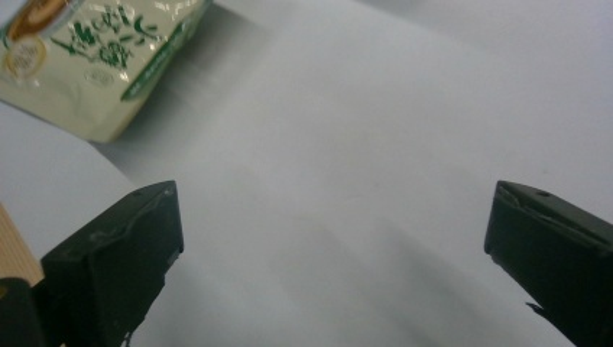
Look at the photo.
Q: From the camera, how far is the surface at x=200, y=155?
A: 0.160 meters
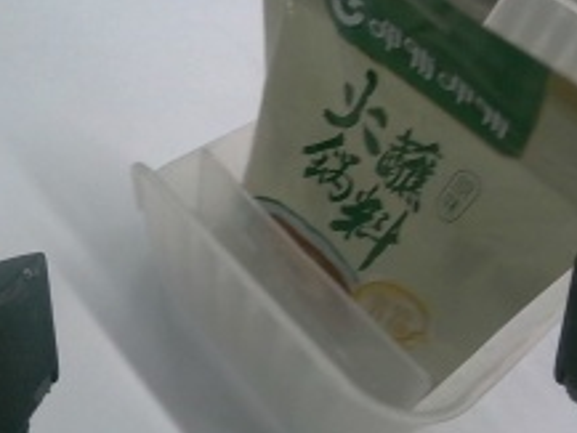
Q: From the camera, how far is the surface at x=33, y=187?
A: 0.284 meters
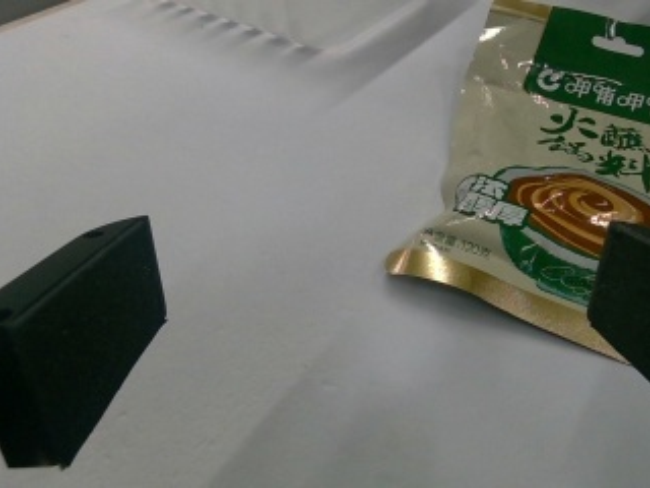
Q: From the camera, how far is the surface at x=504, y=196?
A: 0.157 meters
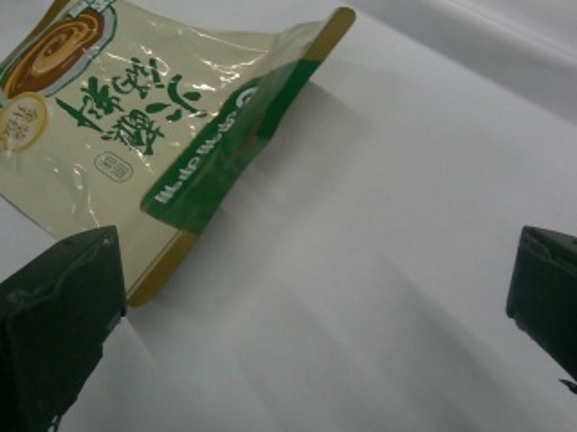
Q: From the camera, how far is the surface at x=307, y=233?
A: 0.144 meters
